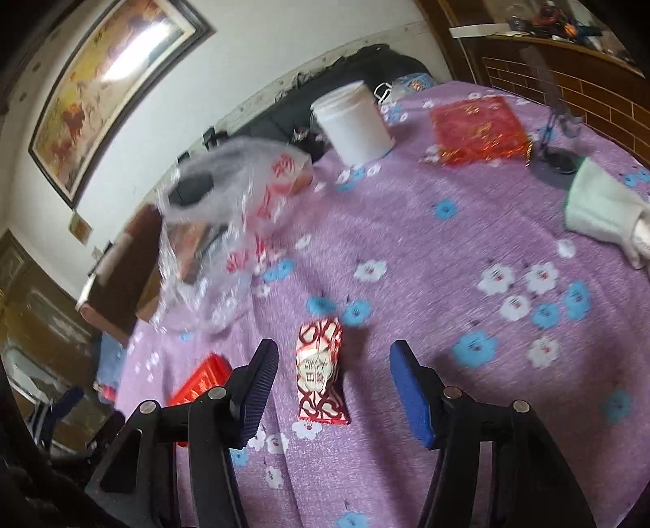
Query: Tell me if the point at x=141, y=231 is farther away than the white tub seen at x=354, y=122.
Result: Yes.
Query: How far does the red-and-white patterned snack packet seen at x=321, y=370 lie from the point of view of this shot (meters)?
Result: 0.152 meters.
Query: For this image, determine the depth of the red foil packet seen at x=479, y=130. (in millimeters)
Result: 214 millimeters.
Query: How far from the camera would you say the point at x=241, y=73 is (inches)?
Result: 41.0 inches.
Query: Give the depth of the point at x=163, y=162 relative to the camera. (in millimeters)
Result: 1322 millimeters.
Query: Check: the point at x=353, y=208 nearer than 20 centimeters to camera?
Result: No.
